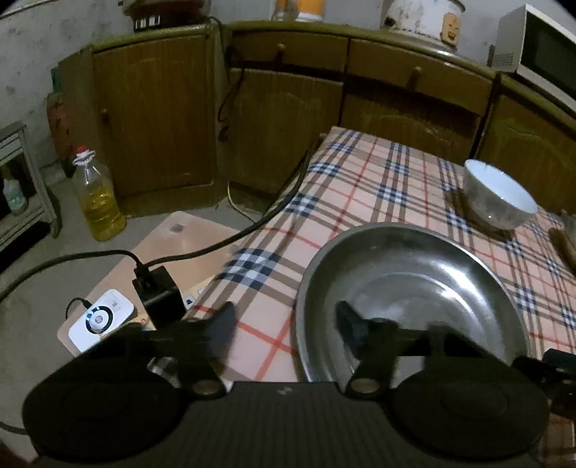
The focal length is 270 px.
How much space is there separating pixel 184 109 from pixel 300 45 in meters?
0.41

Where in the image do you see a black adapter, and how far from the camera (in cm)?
(157, 292), 22.5 cm

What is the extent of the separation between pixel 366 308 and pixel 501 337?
13.6 centimetres

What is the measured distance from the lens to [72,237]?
82.9 centimetres

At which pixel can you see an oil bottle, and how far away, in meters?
(99, 201), 0.750 meters

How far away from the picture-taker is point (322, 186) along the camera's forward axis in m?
0.31

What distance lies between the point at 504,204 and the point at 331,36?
0.57 meters

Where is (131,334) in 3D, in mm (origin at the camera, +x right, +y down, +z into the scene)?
(-56, 32, 81)

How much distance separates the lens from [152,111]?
0.69 m

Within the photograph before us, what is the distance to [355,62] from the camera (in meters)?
0.53

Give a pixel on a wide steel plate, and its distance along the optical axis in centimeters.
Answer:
(413, 284), 22.0 centimeters

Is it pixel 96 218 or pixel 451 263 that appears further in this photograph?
pixel 96 218

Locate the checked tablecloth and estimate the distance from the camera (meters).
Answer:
[363, 187], 0.332 meters

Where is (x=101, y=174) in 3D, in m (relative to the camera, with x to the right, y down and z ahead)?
(-0.623, -0.242, 0.723)

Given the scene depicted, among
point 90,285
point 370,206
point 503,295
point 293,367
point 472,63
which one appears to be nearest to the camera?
point 293,367

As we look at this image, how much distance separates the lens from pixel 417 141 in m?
0.61

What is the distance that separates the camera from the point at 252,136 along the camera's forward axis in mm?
807

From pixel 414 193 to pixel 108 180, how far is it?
2.977 ft

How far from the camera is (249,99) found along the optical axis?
72.8cm

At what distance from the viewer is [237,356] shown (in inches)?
6.06

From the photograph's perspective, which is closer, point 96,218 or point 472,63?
point 472,63
